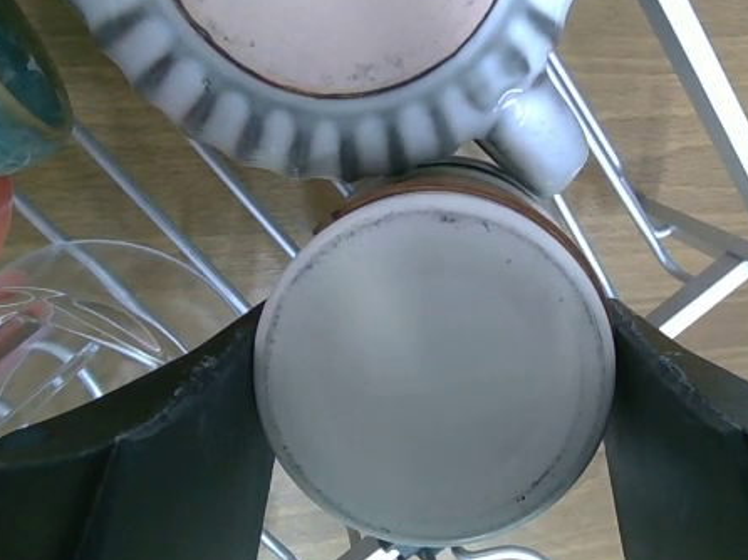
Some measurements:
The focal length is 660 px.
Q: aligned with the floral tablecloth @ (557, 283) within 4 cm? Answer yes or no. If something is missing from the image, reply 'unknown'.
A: unknown
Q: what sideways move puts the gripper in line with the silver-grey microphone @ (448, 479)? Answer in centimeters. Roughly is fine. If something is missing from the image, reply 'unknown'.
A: unknown
